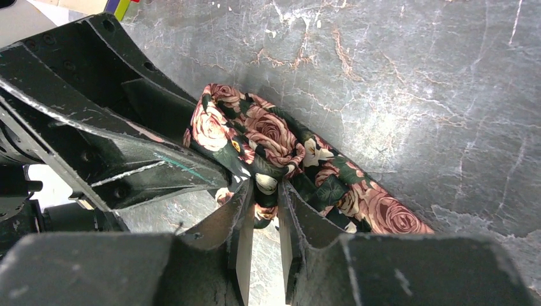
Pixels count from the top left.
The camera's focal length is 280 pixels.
Input: Gripper pointing at the fabric at (x=243, y=132) with under 4 cm of offset from its axis? Yes or no?
Output: yes
